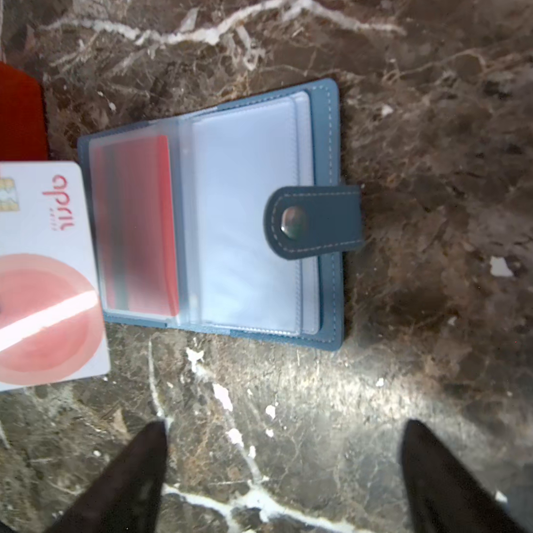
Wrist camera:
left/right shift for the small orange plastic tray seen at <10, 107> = Left 6.3 inches.
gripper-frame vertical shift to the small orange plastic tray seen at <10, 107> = Up 2.9 inches.
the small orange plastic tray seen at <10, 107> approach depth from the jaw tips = 6.0 inches.
